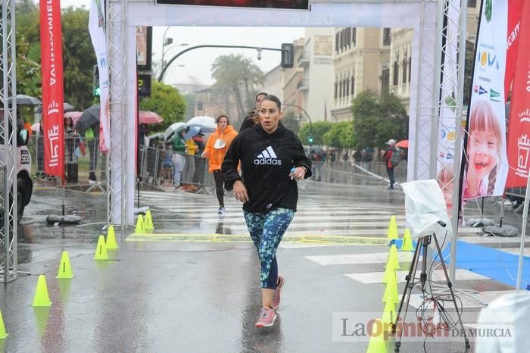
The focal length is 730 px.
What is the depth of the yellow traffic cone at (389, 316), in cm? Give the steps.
Edge pixels: (393, 298), (386, 330)
Real span ≈ 27.4 cm
Span in pixels = √((393 - 386)² + (330 - 298)²) = 33 px
Depth = focal length × real span / span in pixels = 730 × 27.4 / 33 = 606.1 cm
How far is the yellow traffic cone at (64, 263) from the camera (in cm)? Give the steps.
Edge pixels: (67, 251), (61, 278)
Real span ≈ 33.4 cm
Span in pixels = √((67 - 61)² + (278 - 251)²) = 28 px
Depth = focal length × real span / span in pixels = 730 × 33.4 / 28 = 870.8 cm
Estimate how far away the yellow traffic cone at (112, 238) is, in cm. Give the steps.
Edge pixels: (109, 225), (114, 249)
Real span ≈ 36.1 cm
Span in pixels = √((114 - 109)² + (249 - 225)²) = 25 px
Depth = focal length × real span / span in pixels = 730 × 36.1 / 25 = 1054.1 cm
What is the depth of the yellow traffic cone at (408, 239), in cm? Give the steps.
Edge pixels: (408, 229), (404, 251)
Real span ≈ 33.7 cm
Span in pixels = √((408 - 404)² + (251 - 229)²) = 22 px
Depth = focal length × real span / span in pixels = 730 × 33.7 / 22 = 1118.2 cm
